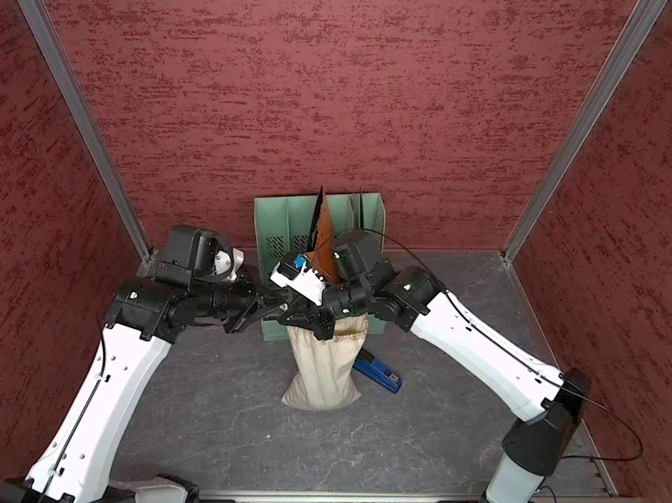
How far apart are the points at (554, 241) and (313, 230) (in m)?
0.70
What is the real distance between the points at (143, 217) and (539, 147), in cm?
113.4
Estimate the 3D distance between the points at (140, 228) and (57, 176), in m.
0.36
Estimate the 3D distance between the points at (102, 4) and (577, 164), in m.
1.14
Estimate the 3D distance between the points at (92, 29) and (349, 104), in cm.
56.3
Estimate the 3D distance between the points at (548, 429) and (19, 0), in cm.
112.2
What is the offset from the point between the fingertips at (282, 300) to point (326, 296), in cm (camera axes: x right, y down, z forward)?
7.5, -0.9, -4.5
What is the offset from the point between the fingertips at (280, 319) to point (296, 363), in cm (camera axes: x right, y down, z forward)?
2.7, 9.1, 5.2
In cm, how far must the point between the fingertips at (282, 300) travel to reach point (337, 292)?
10.9
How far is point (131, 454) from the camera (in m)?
0.84
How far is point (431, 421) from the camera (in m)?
0.89
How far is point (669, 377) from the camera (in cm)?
71.8
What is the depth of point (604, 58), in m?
0.83
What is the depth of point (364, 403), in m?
0.92
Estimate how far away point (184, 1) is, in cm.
74.2
